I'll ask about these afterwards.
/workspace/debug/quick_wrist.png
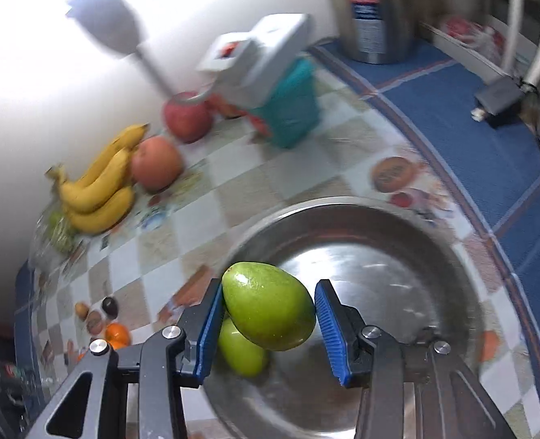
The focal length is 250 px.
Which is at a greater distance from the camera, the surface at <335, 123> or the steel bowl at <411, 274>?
the surface at <335, 123>

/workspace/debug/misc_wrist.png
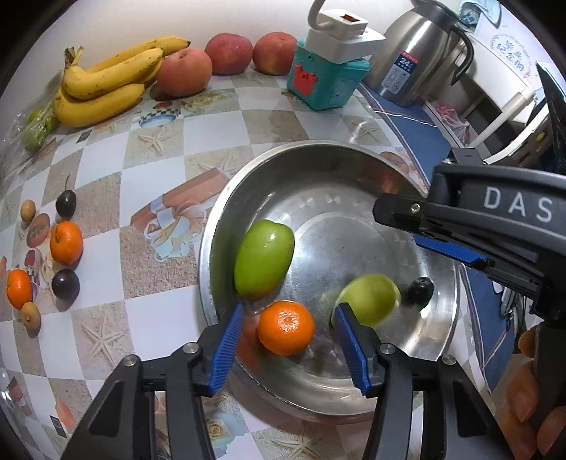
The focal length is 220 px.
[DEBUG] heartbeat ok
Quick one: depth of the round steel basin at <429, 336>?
16.4 centimeters

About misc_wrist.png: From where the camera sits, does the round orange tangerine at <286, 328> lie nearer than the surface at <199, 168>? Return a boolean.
true

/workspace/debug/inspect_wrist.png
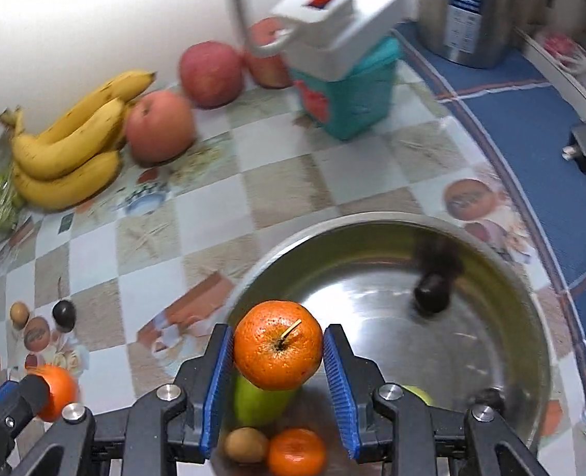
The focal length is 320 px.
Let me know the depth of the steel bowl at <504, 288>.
18.1 centimeters

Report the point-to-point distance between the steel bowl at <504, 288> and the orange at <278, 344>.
16.8 centimeters

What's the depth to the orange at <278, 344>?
10.9 centimeters

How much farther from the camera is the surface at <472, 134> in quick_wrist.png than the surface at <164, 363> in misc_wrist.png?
14.4 centimeters

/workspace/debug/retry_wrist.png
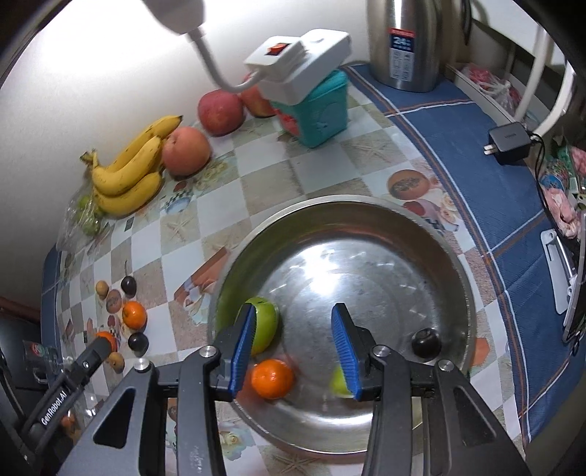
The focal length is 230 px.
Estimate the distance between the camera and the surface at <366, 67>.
30.8 centimeters

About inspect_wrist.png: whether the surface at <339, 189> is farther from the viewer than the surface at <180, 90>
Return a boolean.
false

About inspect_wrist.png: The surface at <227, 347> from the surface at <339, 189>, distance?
18.7 centimeters

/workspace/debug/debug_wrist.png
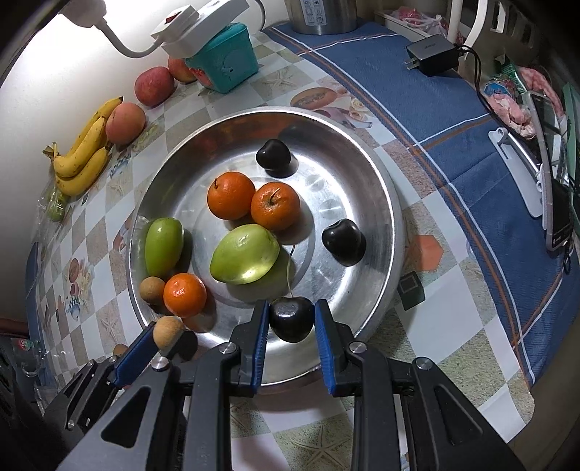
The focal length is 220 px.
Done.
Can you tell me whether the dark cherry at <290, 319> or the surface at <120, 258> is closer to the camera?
the dark cherry at <290, 319>

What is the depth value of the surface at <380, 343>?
14.4 centimeters

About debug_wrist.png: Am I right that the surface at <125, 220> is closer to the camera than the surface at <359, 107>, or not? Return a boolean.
false

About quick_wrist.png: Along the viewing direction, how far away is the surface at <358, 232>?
20.9 centimeters

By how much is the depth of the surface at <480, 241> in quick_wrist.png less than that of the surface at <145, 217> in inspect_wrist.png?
10.7 centimeters

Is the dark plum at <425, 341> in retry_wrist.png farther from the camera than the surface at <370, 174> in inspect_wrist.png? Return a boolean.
false

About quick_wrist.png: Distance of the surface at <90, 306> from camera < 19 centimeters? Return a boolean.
false

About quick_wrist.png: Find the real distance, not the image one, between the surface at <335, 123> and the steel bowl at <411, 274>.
19.2 centimeters

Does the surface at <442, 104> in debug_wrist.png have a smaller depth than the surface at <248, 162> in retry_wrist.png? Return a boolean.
true

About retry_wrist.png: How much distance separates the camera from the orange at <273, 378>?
16.4 centimeters

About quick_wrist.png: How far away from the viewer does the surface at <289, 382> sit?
18.5 centimeters

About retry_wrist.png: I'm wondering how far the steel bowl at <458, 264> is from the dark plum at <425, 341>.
7.1 centimeters

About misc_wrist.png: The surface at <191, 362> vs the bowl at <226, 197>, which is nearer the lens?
the surface at <191, 362>

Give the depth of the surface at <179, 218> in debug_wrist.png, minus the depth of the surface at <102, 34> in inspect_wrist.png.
-7.2 centimeters

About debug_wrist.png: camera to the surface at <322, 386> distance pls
14.5 centimeters

